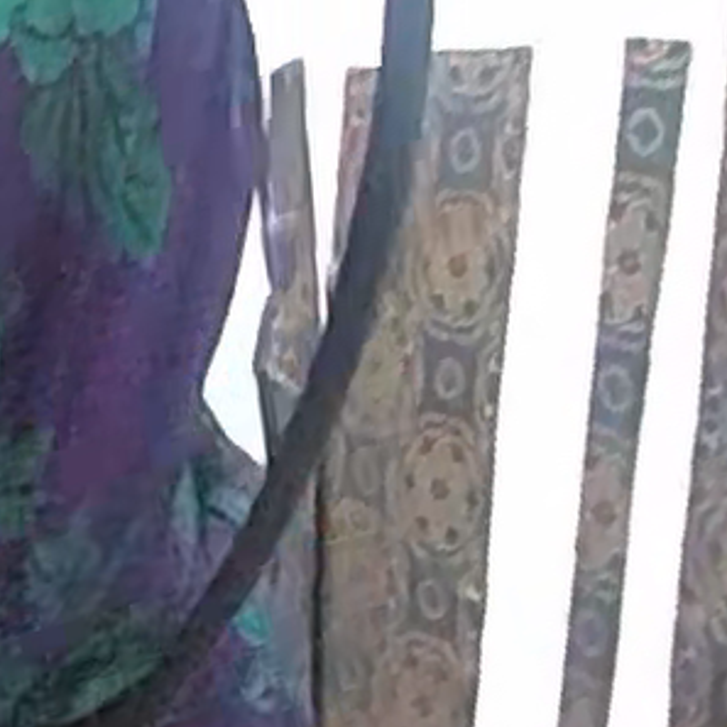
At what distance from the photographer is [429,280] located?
0.737 m

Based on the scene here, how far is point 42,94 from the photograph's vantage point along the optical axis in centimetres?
23.0

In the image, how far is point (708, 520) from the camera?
62.8cm

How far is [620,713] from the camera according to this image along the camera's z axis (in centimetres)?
65.6

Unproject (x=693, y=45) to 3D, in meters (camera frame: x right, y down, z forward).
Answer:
(0.118, -0.114, 0.629)

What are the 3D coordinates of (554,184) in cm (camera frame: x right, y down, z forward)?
(7.5, -7.1, 68.6)

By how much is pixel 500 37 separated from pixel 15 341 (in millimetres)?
505

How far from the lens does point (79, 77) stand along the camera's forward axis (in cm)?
23.3

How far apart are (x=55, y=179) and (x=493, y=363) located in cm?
48.9

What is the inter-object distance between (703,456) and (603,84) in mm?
148

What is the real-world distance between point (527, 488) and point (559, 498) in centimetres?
1.9

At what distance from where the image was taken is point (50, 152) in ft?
0.761

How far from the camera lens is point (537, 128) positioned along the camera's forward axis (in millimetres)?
693

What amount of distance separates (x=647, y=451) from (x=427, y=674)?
0.161 meters

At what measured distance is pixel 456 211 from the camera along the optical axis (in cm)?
72.5

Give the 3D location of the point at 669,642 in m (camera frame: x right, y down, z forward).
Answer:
(0.112, 0.103, 0.639)

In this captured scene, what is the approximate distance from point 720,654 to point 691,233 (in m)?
0.152

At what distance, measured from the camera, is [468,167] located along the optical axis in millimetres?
719
